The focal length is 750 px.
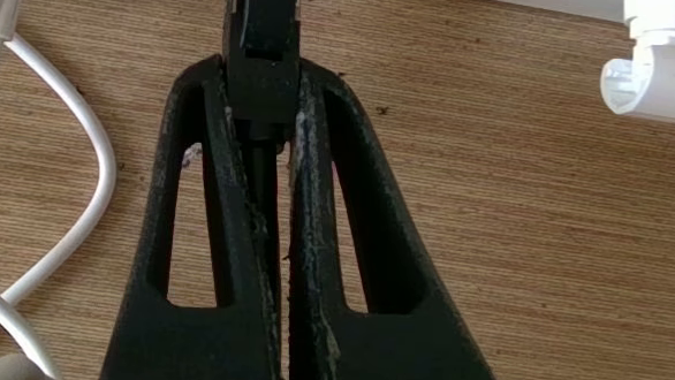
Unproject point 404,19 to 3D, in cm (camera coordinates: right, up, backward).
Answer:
(1.4, 3.8, -16.6)

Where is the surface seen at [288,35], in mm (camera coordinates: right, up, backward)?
(-8, 24, -117)

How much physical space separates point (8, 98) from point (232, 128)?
64 mm

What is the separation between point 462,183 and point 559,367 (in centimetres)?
4.2

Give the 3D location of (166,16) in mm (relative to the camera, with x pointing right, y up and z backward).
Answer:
(-36, 37, -153)

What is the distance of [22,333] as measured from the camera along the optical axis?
12.9 cm

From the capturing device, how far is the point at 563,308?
0.172 m

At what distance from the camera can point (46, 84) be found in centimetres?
14.7

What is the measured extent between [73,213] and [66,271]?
1.2cm

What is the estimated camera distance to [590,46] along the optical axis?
0.177 m

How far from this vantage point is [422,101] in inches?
6.55

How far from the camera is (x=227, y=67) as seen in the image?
115mm

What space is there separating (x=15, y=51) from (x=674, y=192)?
0.482 feet

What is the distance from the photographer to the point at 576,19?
177 millimetres

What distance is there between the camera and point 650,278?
0.583ft

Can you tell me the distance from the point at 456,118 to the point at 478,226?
23mm

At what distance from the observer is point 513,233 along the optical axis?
0.558 ft

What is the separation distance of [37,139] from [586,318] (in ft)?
0.398
